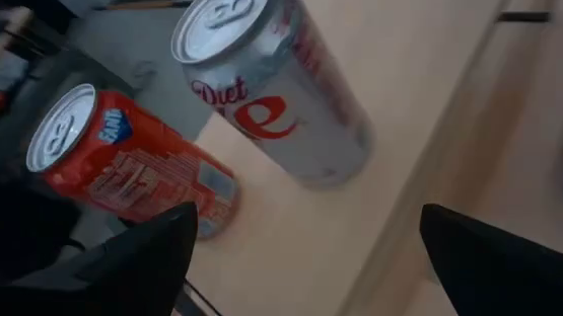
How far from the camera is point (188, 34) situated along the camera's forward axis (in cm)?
15.0

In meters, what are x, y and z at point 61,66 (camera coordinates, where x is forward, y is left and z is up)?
(2.222, 1.496, 0.624)

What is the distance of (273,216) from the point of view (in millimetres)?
227

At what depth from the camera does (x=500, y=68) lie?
34.9cm

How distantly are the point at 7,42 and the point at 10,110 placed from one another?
21.02 inches

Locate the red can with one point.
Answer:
[119, 169]

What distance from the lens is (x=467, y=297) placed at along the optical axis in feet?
0.276

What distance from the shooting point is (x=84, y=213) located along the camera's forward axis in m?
2.062

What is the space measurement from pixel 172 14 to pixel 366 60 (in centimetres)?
278.3

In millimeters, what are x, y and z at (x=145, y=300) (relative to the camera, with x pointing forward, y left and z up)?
(74, 31, -33)

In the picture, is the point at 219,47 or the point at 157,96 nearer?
the point at 219,47

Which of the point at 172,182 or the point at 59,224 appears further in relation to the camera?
the point at 59,224

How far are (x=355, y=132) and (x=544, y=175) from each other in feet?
0.700

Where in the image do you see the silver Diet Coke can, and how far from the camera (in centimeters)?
[280, 78], 13.5 centimeters

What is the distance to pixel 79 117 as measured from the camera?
165mm

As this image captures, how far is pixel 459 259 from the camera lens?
87mm

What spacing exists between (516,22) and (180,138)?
0.387 metres

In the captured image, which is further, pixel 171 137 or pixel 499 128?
pixel 499 128

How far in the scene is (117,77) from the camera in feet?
8.202
